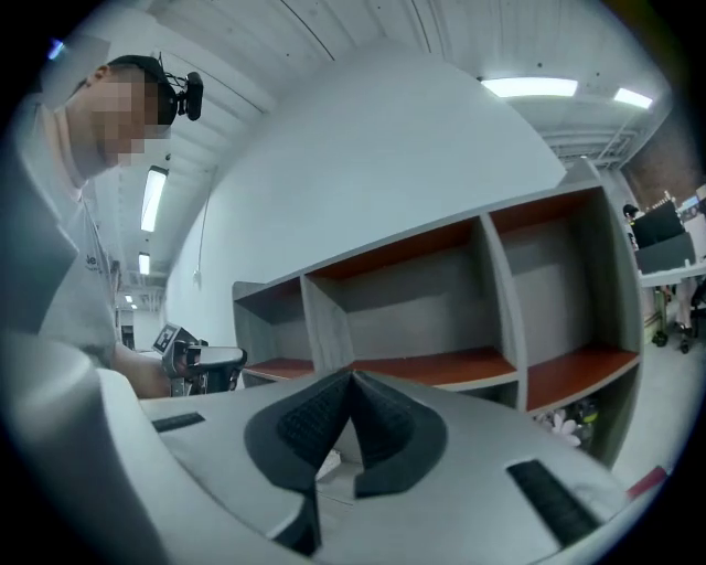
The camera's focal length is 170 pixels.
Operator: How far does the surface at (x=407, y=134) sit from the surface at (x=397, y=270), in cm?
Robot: 40.8 cm.
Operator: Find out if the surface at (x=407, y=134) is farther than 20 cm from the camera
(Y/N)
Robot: Y.
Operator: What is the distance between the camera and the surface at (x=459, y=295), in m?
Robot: 0.296 m.
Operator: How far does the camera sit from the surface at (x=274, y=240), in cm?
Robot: 59.4 cm.
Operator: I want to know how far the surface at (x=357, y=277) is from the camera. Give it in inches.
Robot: 15.3 in.
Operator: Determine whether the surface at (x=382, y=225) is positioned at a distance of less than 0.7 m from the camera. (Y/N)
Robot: Y.
